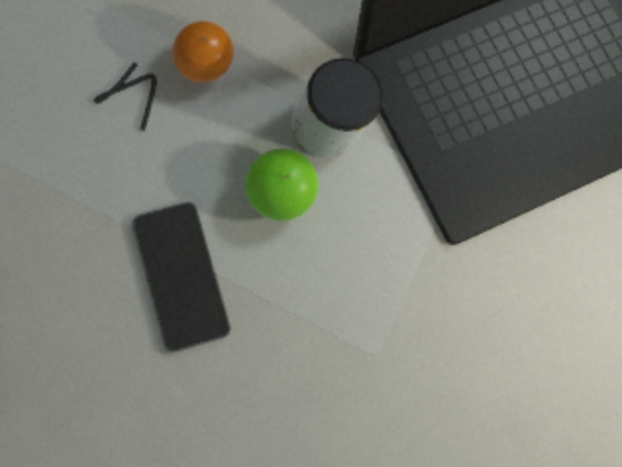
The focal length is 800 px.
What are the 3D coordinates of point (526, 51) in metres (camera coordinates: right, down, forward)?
(0.240, -0.204, 0.914)

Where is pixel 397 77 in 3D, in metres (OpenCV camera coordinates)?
(0.095, -0.172, 0.884)

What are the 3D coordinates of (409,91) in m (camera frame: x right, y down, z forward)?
(0.107, -0.156, 0.884)

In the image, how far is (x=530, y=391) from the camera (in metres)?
0.867

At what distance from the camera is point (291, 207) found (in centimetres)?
79.3

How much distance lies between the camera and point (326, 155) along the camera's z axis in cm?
85.8

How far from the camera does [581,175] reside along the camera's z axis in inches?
35.50

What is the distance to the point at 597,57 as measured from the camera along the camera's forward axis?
92.7 cm

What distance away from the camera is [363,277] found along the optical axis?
854 millimetres

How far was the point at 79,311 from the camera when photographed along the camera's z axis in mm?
798

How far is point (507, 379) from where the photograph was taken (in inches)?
34.04

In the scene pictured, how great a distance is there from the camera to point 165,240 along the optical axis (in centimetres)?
81.6
